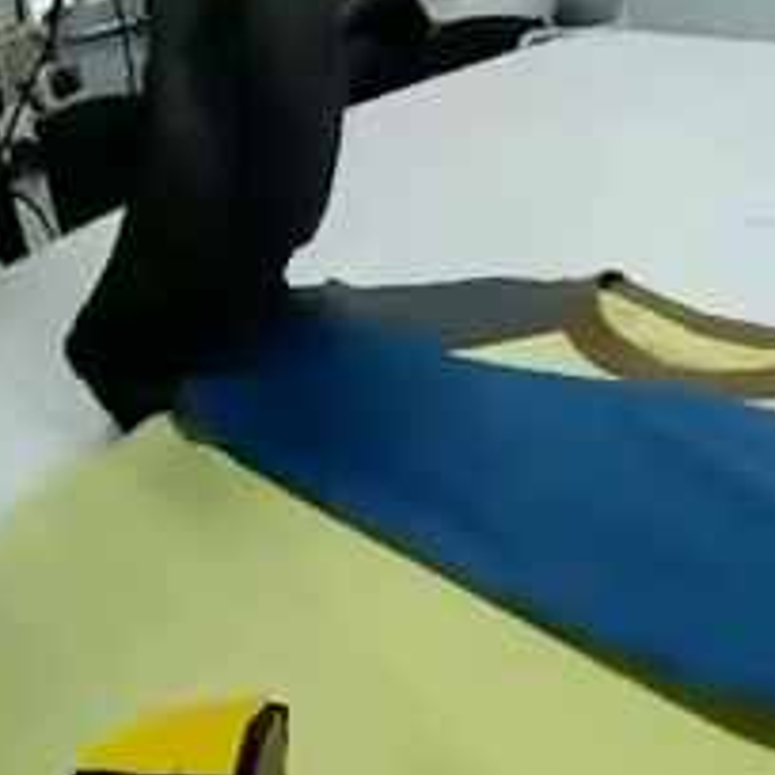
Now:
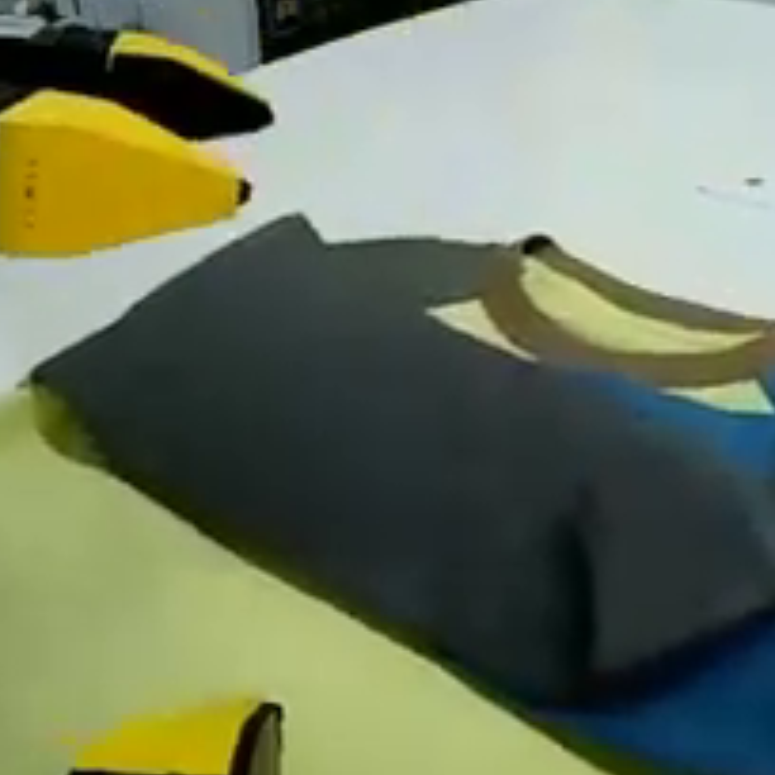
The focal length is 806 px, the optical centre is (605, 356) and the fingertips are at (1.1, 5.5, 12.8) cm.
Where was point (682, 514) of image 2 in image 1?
[772, 508]
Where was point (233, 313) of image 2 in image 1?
[324, 350]
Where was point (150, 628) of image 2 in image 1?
[271, 632]
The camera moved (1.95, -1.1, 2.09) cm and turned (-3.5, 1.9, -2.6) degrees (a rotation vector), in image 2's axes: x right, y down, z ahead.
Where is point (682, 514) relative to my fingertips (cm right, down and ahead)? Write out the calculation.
Same point in image 1: (772, 508)
Lens distortion: small
With the camera's turn undone = (772, 508) rotated by (3.5, -1.9, 2.6) degrees = (737, 463)
Disparity in x = 737 - 682 = 55 px
Pixels from centre = 737 - 605 = 132 px
Depth = (focal length * move right - pixels from centre * move ahead) / disparity = (806 * 1.95 - 132 * 2.09) / 55 = (1571.7 - 275.88) / 55 = 1295.82 / 55 = 23.6 cm
Right of the camera = (x - centre x) * depth / focal length = (682 - 605) * 23.6 / 806 = 2.3 cm
Down from the camera = (y - centre y) * depth / focal length = (514 - 356) * 23.6 / 806 = 4.6 cm
Offset = (right, down, depth) - fingertips = (2.3, 4.6, 23.6) - (1.1, 5.5, 12.8) = (1.2, -0.9, 10.8) cm
Is that point where the fingertips would close? no
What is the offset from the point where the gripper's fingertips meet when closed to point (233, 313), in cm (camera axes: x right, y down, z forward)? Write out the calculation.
Same point in image 1: (324, 350)
Lens distortion: too large to triangulate
Estimated depth ~ 29.1 cm
Right of the camera ~ -14.5 cm
Down from the camera ~ -1.7 cm
Offset = (right, down, depth) - fingertips = (-14.5, -1.7, 29.1) - (1.1, 5.5, 12.8) = (-15.6, -7.2, 16.3) cm
Is that point where the fingertips would close? no
